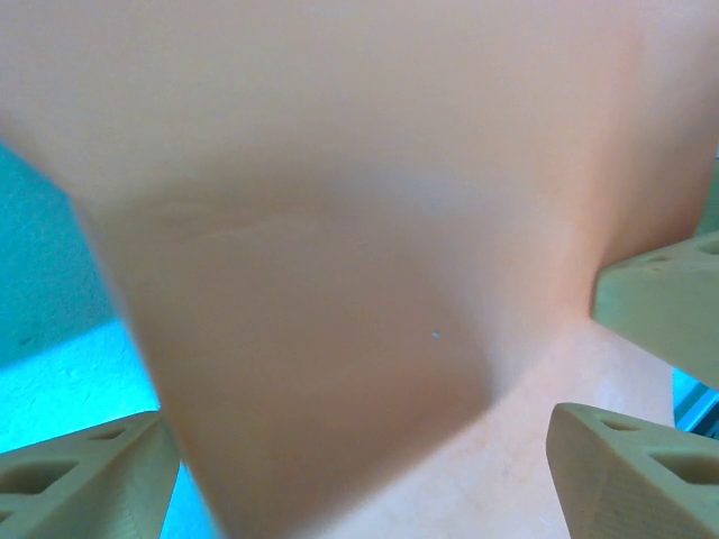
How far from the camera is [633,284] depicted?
4.35 inches

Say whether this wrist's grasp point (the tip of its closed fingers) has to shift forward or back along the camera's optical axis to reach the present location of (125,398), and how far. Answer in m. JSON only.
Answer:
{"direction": "forward", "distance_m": 0.029}

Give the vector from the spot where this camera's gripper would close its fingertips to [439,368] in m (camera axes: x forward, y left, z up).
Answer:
(0.011, -0.019, 0.010)

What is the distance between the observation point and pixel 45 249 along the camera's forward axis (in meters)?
0.10

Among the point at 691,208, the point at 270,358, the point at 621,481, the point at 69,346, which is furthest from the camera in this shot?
the point at 691,208

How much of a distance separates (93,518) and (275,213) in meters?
0.06

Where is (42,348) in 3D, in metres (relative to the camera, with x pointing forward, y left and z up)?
(0.109, 0.079, -0.021)

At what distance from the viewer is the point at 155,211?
8.2cm

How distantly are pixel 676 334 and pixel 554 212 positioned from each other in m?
0.04

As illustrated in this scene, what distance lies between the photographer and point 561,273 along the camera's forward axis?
0.377 ft

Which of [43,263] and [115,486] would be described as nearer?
[115,486]

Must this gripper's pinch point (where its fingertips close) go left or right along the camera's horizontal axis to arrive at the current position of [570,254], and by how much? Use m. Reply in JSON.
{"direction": "right", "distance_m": 0.056}

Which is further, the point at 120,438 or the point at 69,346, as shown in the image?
the point at 69,346

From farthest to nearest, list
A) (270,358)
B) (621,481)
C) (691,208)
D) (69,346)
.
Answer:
(691,208), (69,346), (270,358), (621,481)

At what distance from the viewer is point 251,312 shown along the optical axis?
8.8 centimetres

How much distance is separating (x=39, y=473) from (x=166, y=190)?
0.05 meters

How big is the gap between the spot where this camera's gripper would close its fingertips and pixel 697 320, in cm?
8.1

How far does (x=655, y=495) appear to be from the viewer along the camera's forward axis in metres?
0.06

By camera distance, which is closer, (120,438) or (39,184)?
(120,438)

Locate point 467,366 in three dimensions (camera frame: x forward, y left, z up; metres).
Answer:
(0.107, -0.028, -0.025)

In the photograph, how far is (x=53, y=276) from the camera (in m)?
0.11

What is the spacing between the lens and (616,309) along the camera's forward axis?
0.12 meters

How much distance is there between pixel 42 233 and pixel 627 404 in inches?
6.88

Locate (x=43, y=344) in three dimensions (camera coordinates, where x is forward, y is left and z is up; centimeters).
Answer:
(10.9, 7.8, -1.9)

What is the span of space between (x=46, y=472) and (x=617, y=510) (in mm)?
94

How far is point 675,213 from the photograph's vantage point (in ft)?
0.43

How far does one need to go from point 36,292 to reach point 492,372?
0.11 m
